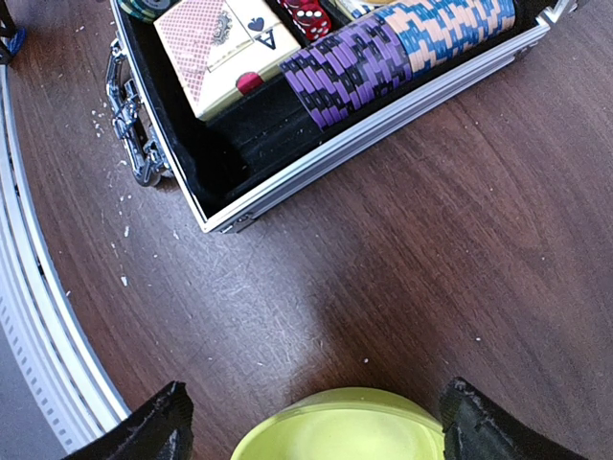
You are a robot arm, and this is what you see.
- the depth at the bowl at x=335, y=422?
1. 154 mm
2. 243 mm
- 1
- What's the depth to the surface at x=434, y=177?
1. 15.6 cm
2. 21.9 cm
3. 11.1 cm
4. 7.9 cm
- 1
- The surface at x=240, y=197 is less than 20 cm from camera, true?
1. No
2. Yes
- 2
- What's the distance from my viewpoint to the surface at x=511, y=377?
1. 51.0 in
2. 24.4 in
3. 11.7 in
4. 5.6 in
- 4
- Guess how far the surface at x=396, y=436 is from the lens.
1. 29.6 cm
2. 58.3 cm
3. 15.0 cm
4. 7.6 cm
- 3
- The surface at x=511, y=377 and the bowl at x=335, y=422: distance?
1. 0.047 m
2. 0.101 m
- 2
